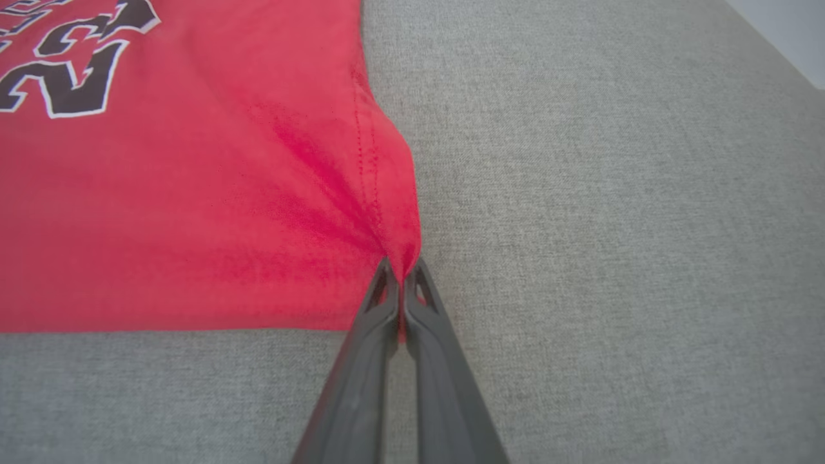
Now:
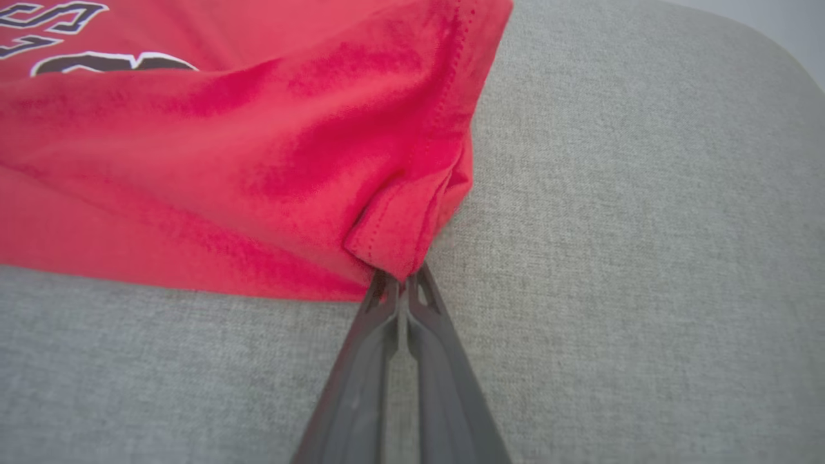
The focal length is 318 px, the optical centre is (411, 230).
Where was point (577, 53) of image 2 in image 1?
out of view
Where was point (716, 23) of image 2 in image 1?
out of view
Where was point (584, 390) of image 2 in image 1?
[500, 163]
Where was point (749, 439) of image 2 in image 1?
[637, 183]
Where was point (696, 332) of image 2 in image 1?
[584, 124]
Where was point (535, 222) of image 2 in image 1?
[452, 73]
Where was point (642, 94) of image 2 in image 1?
out of view
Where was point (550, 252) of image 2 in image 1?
[465, 89]
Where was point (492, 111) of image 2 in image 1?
[413, 15]
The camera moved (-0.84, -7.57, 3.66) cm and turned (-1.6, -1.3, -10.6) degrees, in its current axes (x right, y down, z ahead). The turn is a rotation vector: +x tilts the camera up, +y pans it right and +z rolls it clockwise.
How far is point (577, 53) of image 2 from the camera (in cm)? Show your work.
Same point in image 1: out of view, so can't triangulate
Depth ≈ 17.8 cm
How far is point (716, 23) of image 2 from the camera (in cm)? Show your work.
Same point in image 1: out of view, so can't triangulate
Depth ≈ 24.3 cm
